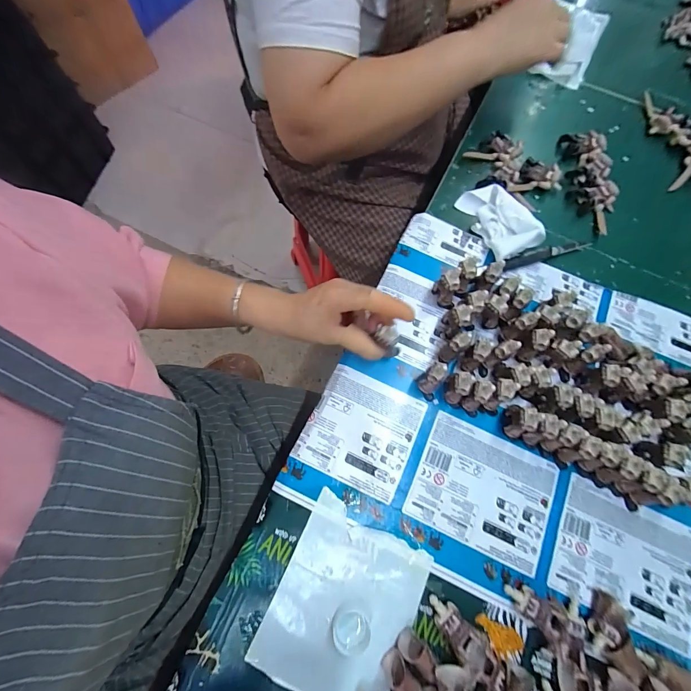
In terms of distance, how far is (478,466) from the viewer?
1.072 feet

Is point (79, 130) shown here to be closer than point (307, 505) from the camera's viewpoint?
No

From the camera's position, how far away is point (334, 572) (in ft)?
0.95

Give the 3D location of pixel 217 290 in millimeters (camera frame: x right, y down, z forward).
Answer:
(-140, -59, 354)

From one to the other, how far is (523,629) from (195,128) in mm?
1815

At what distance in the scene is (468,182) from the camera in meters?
0.44

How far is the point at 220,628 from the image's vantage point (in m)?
0.27

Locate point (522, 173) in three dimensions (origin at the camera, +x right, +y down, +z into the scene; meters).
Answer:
(0.240, -0.232, 0.437)

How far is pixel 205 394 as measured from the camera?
420mm

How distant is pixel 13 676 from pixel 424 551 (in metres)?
0.28

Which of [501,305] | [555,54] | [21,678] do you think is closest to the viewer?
[21,678]

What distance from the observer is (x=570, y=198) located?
436mm

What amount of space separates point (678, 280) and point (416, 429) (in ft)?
1.30

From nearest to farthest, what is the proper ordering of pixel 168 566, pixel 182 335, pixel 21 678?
pixel 21 678
pixel 168 566
pixel 182 335

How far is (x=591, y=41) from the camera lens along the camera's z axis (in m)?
0.53

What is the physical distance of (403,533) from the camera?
0.995 feet

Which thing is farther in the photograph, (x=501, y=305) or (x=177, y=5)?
(x=177, y=5)

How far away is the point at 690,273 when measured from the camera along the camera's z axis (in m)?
0.41

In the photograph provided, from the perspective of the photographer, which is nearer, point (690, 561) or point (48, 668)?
point (48, 668)

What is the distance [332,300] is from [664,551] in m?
0.40

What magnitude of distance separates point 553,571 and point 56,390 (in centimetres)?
41.9

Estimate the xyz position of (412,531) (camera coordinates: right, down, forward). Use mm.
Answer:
(64, 180, 304)

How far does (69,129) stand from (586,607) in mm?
1788
